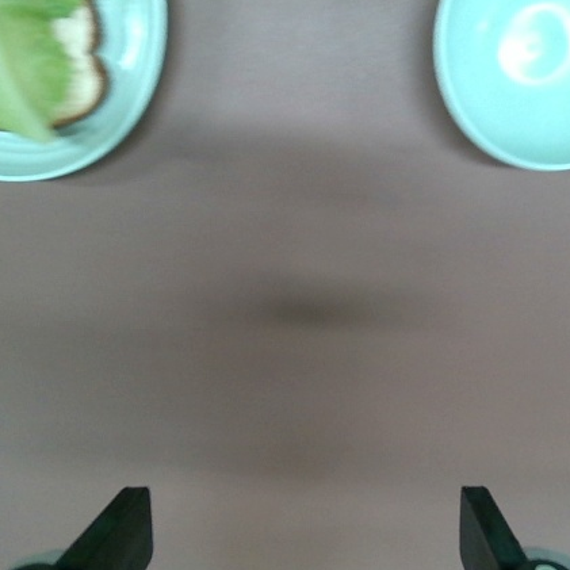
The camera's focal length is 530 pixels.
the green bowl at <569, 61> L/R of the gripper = right
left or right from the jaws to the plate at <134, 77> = left
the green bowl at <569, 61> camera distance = 305mm
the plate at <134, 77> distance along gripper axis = 157mm
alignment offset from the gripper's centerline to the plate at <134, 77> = left by 110mm; up by 179mm
